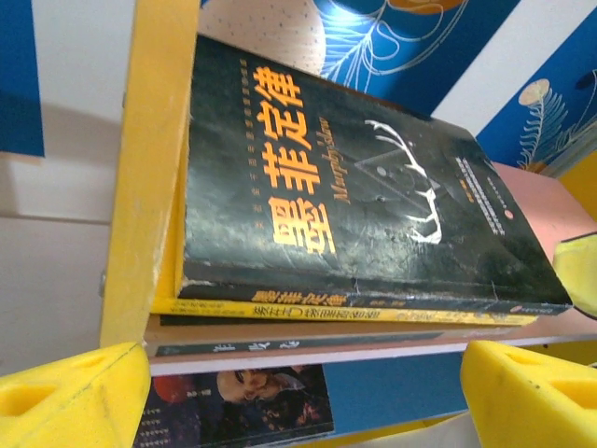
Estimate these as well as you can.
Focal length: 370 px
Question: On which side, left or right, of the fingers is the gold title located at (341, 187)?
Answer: right

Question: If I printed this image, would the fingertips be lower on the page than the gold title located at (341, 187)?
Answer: yes

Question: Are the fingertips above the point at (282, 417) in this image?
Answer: yes

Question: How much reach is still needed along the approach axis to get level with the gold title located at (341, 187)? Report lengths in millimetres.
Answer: around 95 mm

